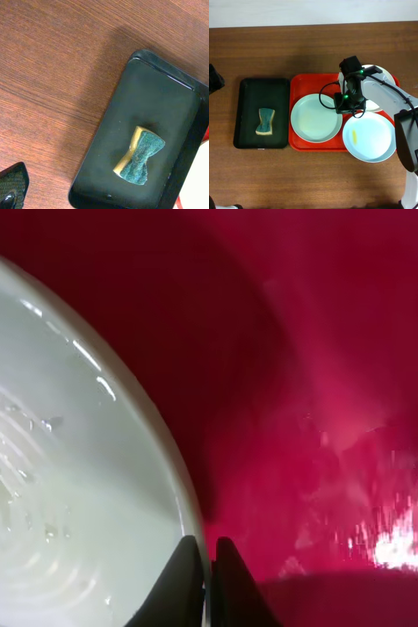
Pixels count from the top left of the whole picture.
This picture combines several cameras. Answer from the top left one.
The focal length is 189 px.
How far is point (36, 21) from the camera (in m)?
0.289
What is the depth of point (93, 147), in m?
0.323
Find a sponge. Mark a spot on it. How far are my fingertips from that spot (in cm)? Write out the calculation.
Where the fingertips would meet: at (120, 171), depth: about 9.5 cm
Sponge: at (140, 156), depth: about 32.2 cm
Ahead = object depth - fingertip depth = 32.2 - 9.5 = 22.7 cm
Right of the fingertips: about 3.2 cm
Down from the fingertips: about 5.4 cm
Straight-line distance = sqrt(ahead^2 + right^2 + down^2) = sqrt(22.7^2 + 3.2^2 + 5.4^2) = 23.6 cm
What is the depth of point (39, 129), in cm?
29.9
